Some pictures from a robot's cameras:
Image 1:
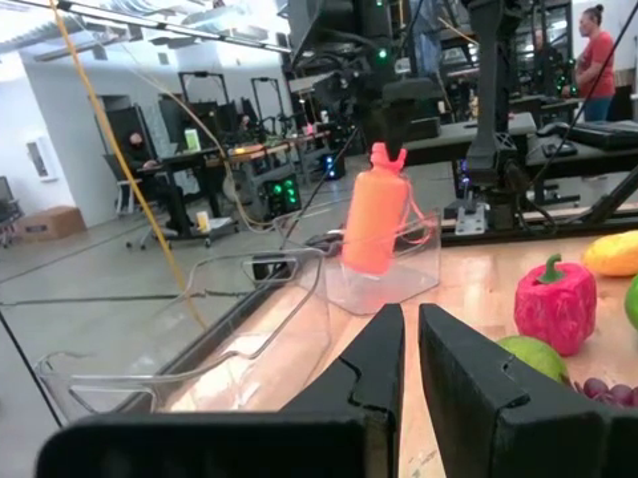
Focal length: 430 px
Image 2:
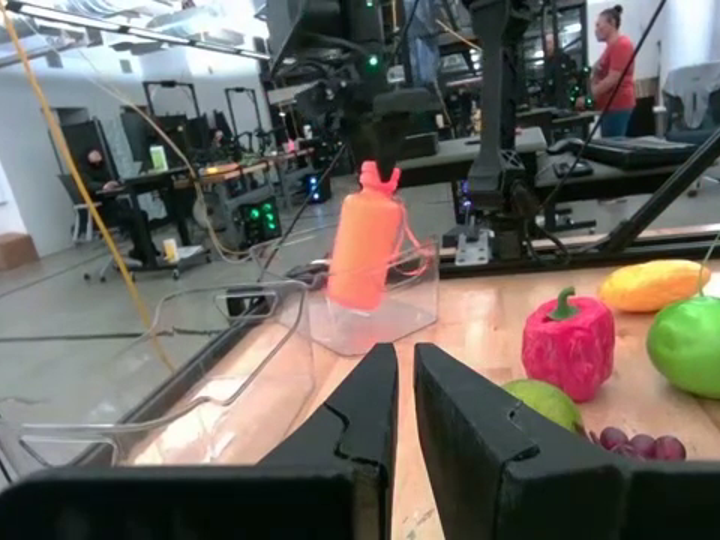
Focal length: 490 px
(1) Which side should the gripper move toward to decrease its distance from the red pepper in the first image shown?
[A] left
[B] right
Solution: [B]
